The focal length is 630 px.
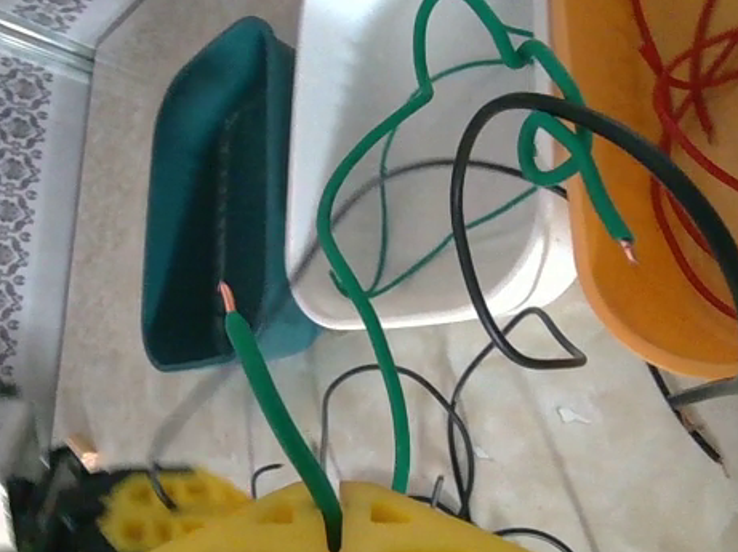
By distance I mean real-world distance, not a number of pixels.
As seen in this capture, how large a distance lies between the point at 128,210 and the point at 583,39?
551mm

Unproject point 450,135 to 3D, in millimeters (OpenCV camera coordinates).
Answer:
(47, -82, 370)

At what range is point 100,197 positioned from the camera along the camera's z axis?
752mm

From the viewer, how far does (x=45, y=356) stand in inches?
31.86

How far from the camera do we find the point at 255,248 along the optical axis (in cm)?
48.7

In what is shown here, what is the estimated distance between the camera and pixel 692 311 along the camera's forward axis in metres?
0.255

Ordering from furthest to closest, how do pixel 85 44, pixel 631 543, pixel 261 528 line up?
1. pixel 85 44
2. pixel 631 543
3. pixel 261 528

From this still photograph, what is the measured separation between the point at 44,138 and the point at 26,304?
9.30 inches

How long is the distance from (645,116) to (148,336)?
1.172ft

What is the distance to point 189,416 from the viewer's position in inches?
20.59

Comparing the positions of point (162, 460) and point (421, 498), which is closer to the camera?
point (421, 498)

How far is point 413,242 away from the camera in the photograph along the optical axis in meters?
0.376

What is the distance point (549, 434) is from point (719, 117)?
0.155 meters

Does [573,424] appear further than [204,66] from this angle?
No

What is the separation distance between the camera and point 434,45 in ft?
1.277

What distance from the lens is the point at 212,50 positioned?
0.467m

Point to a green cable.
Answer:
(284, 424)

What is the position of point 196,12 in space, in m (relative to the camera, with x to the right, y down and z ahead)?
(-0.181, -0.276, 0.645)
